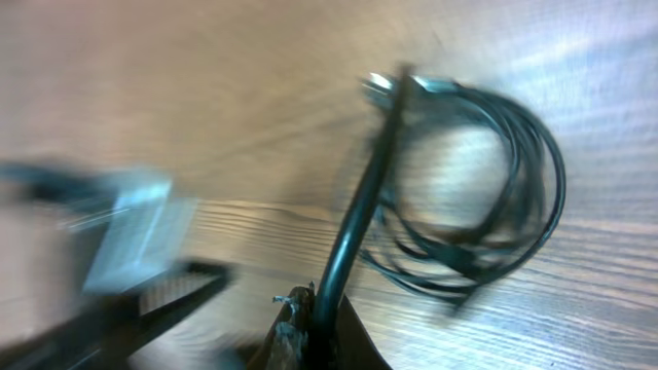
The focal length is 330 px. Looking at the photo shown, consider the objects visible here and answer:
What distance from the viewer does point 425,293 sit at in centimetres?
27.9

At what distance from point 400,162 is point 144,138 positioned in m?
0.376

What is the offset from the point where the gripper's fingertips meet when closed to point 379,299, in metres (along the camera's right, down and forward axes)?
(0.049, 0.070, 0.206)

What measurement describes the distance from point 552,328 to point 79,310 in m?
0.281

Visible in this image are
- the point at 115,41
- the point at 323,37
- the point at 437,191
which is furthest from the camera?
the point at 115,41

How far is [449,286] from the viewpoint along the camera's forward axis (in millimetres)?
268

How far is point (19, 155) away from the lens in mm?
713

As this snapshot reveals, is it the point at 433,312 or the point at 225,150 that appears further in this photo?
the point at 225,150

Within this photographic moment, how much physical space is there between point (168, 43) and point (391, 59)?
311 mm

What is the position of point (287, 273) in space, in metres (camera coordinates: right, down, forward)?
(-0.041, 0.096, 0.354)

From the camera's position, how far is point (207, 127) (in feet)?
1.320

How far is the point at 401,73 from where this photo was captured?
276mm

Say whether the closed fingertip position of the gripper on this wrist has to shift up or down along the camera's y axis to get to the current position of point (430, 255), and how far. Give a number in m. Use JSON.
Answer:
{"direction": "down", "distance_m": 0.024}

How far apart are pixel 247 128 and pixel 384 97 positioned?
0.160 m

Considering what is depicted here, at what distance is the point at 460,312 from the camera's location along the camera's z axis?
26.5cm

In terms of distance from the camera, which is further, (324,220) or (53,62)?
(53,62)

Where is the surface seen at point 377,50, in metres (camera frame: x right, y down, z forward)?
(0.044, -0.114, 0.286)

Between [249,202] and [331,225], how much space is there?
108 mm

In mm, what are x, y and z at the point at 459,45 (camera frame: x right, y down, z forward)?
(101, -105, 252)

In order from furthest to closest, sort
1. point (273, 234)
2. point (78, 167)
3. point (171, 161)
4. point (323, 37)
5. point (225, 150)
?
point (78, 167) > point (171, 161) > point (225, 150) > point (273, 234) > point (323, 37)

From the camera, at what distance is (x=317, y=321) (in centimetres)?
7.3

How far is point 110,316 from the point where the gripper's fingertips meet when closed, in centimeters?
9.6

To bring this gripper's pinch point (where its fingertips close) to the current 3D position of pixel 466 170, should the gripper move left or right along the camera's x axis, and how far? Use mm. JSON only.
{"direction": "right", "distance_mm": 108}

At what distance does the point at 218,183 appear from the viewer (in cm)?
39.9

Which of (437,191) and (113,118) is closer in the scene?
(437,191)

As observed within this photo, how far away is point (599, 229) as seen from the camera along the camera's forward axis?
21.6 centimetres

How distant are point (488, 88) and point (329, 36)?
150 mm
